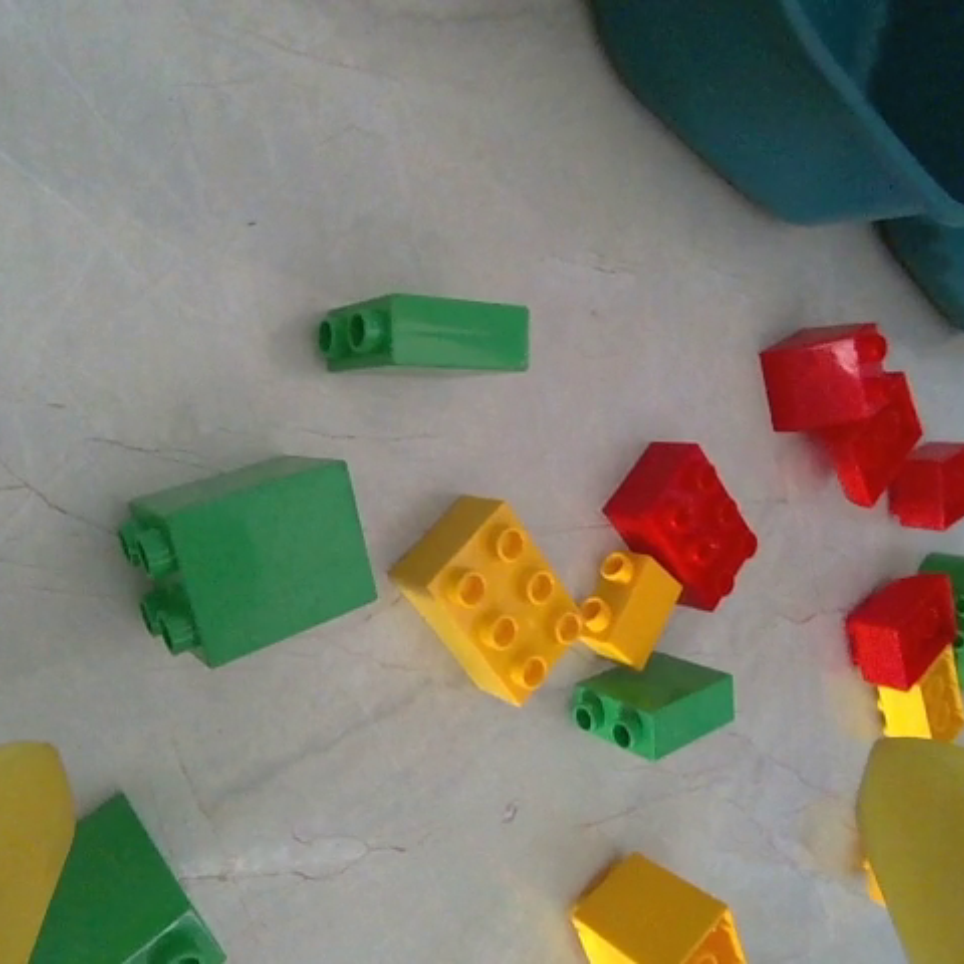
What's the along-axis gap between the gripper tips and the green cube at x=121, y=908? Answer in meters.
0.033 meters
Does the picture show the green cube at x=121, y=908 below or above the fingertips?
below
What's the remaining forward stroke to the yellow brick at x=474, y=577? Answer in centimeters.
10.0 centimeters
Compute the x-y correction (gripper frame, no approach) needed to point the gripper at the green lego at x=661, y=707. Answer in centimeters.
right by 5.9 centimeters, down by 8.5 centimeters
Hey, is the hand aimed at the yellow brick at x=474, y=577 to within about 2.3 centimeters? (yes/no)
no
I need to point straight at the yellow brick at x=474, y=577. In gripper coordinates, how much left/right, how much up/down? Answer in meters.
right by 0.004 meters, down by 0.035 meters
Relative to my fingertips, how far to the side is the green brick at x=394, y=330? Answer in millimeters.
left by 14 millimeters
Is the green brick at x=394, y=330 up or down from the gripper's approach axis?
up
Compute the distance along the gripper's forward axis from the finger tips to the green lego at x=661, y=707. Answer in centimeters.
10.8 centimeters
